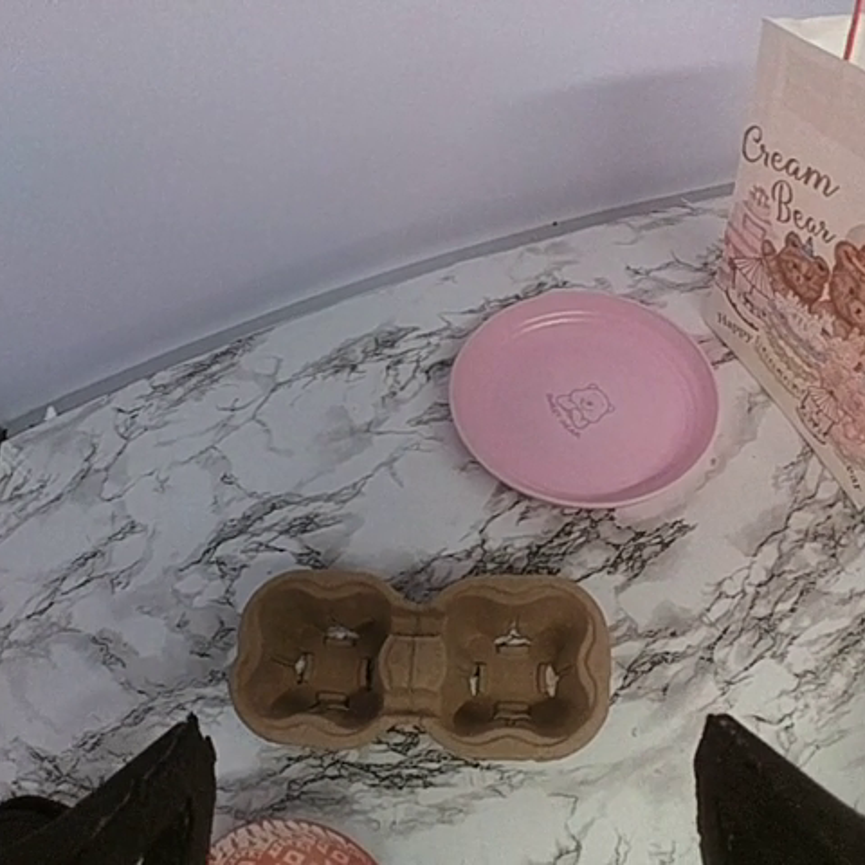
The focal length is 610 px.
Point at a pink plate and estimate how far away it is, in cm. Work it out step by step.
Location: (582, 395)
Edges: (451, 377), (716, 421)
Apparent size = √((716 − 451)² + (421 − 377)²) = 269 px
Real size ≈ 19.7 cm
Depth = focal length × real size / apparent size = 610 × 19.7 / 269 = 44.7 cm
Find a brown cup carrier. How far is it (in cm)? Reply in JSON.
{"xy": [498, 665], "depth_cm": 34.9}
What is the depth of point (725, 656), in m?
0.335
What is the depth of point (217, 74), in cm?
38.2
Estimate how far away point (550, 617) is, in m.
0.341
